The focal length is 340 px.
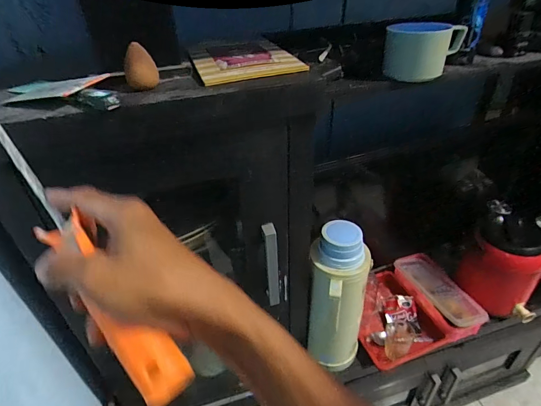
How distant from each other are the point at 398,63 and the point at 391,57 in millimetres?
17

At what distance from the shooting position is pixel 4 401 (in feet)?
1.484

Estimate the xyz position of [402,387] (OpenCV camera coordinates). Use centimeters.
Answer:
(43.5, 60.9, 112.1)

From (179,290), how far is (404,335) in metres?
0.820

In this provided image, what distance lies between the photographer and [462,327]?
0.843 metres

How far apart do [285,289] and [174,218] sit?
0.946 feet

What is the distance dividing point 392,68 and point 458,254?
76.4cm

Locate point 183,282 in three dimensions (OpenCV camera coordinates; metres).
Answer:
(-0.049, 0.045, 0.191)

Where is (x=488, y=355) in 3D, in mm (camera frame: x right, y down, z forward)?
(756, 530, 1178)

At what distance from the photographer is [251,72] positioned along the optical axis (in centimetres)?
46.0

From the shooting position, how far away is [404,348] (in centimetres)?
83.8

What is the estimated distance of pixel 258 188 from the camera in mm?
539

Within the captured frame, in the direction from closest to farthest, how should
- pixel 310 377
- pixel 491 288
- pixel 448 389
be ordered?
pixel 310 377
pixel 491 288
pixel 448 389

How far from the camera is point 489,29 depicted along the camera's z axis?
0.650 m

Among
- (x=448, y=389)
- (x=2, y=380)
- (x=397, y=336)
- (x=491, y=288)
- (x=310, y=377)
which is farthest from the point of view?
(x=448, y=389)

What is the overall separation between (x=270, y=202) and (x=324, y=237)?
6.96 inches

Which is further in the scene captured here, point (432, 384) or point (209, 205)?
point (432, 384)

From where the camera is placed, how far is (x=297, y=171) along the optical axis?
536mm

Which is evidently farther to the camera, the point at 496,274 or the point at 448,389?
the point at 448,389

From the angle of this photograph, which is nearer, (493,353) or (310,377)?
(310,377)

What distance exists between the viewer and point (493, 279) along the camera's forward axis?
3.139 ft

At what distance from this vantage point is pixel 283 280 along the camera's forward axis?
0.664m

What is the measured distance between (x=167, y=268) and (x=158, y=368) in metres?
0.053
